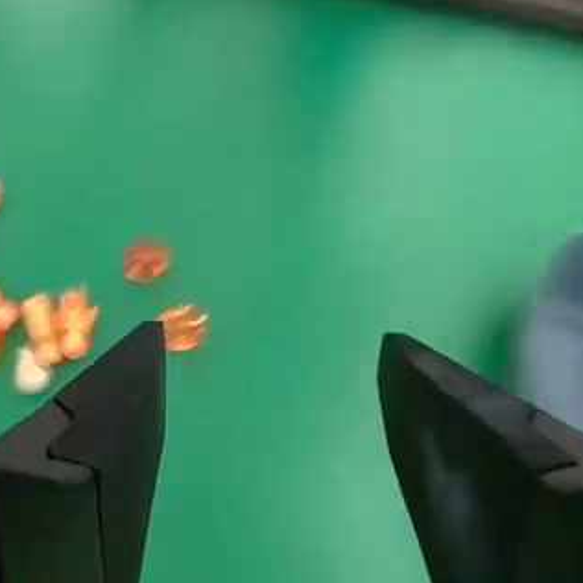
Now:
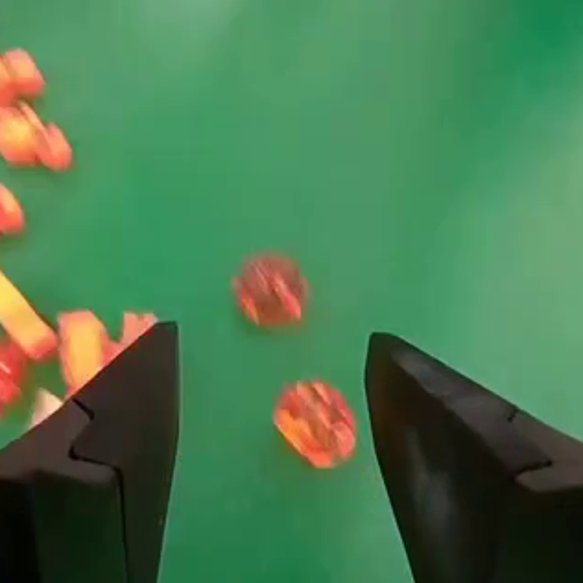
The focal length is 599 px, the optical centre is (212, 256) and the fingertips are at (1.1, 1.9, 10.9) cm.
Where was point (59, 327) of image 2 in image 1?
[22, 309]
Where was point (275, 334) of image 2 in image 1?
[154, 284]
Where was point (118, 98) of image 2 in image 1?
[28, 149]
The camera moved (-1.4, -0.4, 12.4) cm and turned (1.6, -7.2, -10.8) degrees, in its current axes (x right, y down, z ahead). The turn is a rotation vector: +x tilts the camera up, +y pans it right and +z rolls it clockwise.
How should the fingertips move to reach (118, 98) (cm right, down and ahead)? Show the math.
Match in image 1: (28, 149)
Lens distortion: small
With the camera's turn undone = (28, 149) rotated by (-1.6, 7.2, 10.8) degrees = (129, 144)
Shift in y = 144 - 98 = 46 px
Pixels from centre = 144 - 256 = -112 px
Depth = (focal length * move down - pixels from centre * move ahead) / shift = (599 * (-0.4) - (-112) * 12.4) / 46 = (-239.6 - (-1388.8)) / 46 = 1149.2 / 46 = 25.0 cm
Right of the camera = (x - centre x) * depth / focal length = (118 - 212) * 25.0 / 599 = -3.9 cm
Down from the camera = (y - centre y) * depth / focal length = (98 - 256) * 25.0 / 599 = -6.6 cm
Offset = (right, down, depth) - fingertips = (-3.9, -6.6, 25.0) - (1.1, 1.9, 10.9) = (-5.0, -8.5, 14.1) cm
Between the fingers? no
